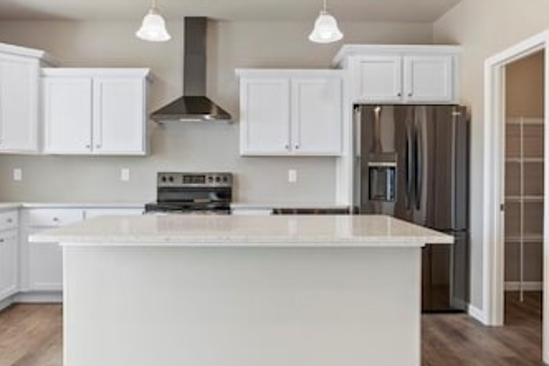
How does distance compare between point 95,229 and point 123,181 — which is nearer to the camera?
point 95,229

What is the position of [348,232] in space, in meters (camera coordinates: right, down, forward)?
(0.35, 0.24, 2.45)

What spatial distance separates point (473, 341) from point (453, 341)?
142mm

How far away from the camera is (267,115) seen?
4.81m

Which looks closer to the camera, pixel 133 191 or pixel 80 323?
pixel 80 323

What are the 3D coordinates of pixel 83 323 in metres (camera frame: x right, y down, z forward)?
(-1.00, 0.73, 2.56)

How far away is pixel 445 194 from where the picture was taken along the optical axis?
435cm

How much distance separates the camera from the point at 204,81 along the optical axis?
499 cm

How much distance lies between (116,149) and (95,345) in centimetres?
255

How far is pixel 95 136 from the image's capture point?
15.4 ft

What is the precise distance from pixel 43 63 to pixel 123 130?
996 mm

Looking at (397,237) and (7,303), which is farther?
(7,303)

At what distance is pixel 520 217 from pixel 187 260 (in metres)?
3.95

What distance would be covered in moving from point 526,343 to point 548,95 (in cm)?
173

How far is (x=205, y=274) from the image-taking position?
261 cm

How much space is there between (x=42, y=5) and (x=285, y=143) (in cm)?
262

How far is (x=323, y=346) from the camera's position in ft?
8.62

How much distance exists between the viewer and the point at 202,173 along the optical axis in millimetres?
5097

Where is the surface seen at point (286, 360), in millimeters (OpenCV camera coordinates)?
(57, 920, 2618)

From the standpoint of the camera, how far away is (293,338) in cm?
263

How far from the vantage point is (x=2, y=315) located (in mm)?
4097
